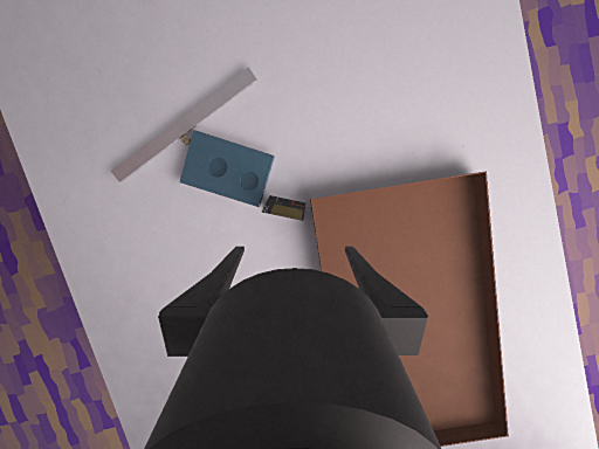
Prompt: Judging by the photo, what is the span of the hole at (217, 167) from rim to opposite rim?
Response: approx. 26 mm

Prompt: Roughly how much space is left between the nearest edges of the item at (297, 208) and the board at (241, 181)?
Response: approx. 8 mm

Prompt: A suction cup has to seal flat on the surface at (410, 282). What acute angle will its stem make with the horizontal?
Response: approx. 90 degrees

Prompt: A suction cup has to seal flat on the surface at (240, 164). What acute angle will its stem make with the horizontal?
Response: approx. 90 degrees

